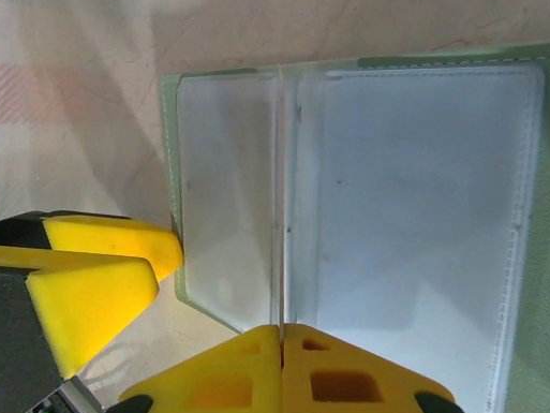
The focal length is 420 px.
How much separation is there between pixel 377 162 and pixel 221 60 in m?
0.086

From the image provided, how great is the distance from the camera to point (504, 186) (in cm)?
8.9

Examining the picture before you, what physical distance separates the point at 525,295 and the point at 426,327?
0.085 ft

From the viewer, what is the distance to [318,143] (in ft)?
0.401

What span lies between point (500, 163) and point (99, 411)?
1.140 ft

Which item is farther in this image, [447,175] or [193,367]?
[447,175]

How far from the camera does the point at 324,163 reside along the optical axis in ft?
0.400

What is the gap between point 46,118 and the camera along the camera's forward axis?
334 mm

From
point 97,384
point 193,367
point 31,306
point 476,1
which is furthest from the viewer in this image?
point 97,384

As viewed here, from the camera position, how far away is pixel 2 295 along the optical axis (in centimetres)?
12.3

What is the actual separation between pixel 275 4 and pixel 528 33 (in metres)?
0.081

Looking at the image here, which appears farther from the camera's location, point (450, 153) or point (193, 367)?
point (450, 153)

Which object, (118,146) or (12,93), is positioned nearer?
(118,146)

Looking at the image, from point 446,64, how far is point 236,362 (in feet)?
0.255

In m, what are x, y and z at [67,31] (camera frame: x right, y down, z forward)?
(-0.141, -0.118, 0.279)

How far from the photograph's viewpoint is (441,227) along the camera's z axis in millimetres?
101

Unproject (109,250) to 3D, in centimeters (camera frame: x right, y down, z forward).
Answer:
(-7.4, 2.0, 18.8)

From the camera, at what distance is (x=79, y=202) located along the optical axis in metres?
0.301

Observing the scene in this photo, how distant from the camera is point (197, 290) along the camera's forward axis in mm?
187

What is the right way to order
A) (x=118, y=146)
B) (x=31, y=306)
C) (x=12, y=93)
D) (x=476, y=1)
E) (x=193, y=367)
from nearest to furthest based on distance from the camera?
(x=193, y=367) → (x=476, y=1) → (x=31, y=306) → (x=118, y=146) → (x=12, y=93)

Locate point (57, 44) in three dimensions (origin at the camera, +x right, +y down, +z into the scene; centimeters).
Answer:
(-15.5, -11.5, 29.4)

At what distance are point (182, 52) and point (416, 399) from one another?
0.542 feet

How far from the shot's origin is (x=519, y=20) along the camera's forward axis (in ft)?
0.291
